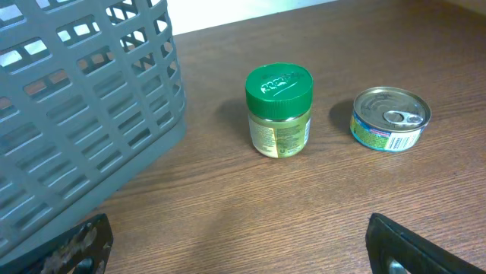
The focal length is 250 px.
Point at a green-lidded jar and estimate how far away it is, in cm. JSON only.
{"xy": [279, 84], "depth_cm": 23.7}
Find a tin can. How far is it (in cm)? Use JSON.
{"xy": [392, 113], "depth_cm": 26.4}
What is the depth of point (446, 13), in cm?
47.5
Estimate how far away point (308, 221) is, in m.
0.228
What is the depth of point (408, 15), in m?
0.488
